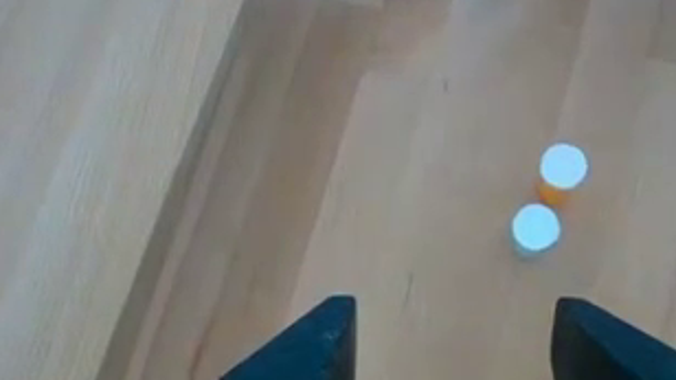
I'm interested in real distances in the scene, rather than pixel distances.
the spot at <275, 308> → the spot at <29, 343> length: 17.1 centimeters
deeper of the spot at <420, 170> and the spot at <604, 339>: the spot at <420, 170>
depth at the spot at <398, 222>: 48.3 centimeters
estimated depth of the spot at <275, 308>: 48.5 centimeters
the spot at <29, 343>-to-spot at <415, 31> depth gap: 16.0 centimeters
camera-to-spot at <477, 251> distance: 46.9 centimeters
